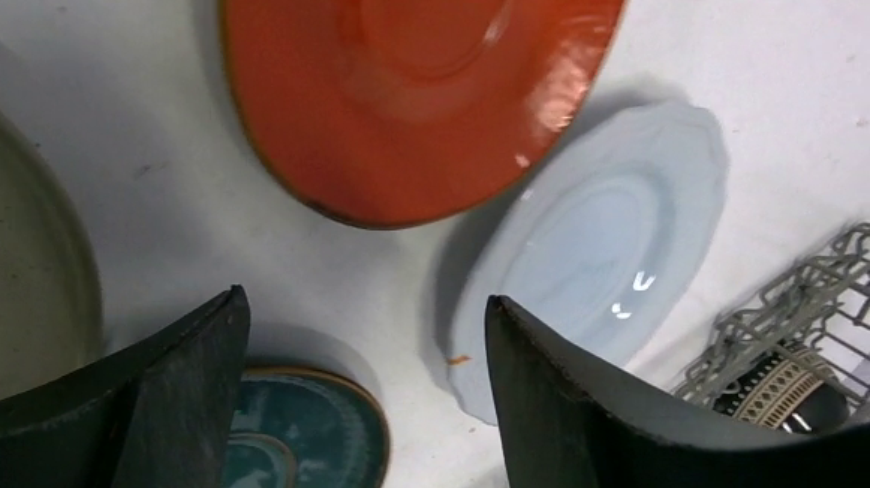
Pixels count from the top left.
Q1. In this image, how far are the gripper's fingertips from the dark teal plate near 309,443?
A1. 8.6 centimetres

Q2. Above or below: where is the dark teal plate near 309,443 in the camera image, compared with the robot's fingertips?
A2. below

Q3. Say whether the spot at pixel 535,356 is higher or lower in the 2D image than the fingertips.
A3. lower

